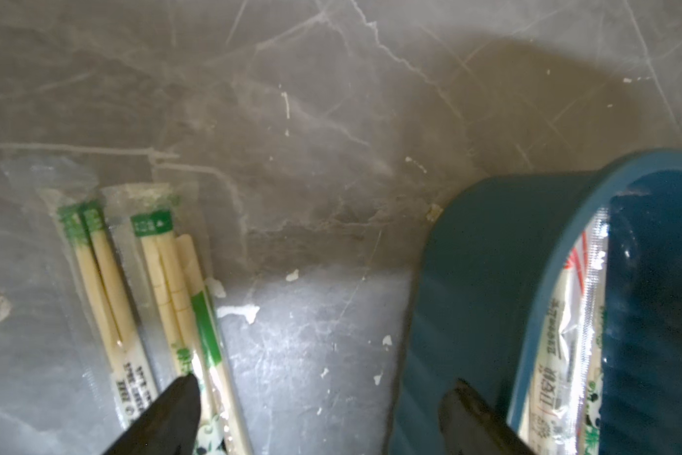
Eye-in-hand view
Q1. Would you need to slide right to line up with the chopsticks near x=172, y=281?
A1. No.

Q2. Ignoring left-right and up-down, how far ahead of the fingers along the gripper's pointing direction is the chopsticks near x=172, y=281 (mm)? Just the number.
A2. 27

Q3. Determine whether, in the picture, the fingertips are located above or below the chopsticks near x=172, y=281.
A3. Below.

